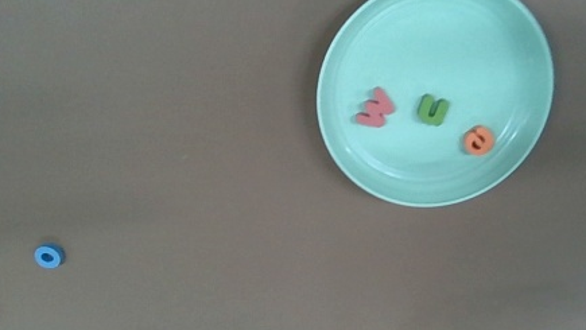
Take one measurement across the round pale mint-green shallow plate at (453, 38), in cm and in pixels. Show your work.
Real size ≈ 19.6 cm
Opposite edges: (318, 90), (551, 90)
Size in the image = 551 - 318 = 233 px
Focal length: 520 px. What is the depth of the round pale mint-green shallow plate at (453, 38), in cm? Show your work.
Distance = focal length × real size / size in the image = 520 × 19.6 / 233 = 43.7 cm
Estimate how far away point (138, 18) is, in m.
0.425
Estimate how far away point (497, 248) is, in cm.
53.1
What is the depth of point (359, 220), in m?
0.512
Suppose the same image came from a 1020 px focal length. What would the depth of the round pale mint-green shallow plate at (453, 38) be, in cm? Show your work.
Distance = focal length × real size / size in the image = 1020 × 19.6 / 233 = 85.8 cm
